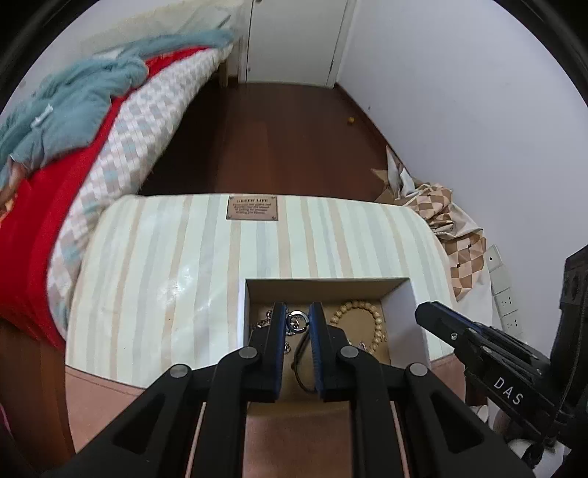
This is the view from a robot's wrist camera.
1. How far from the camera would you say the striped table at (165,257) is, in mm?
265 mm
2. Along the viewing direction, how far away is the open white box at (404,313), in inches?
8.9 in
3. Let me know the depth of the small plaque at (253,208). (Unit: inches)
12.8 in
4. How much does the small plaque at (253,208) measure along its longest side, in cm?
7.5 cm
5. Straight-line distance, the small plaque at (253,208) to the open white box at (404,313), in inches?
9.8 in
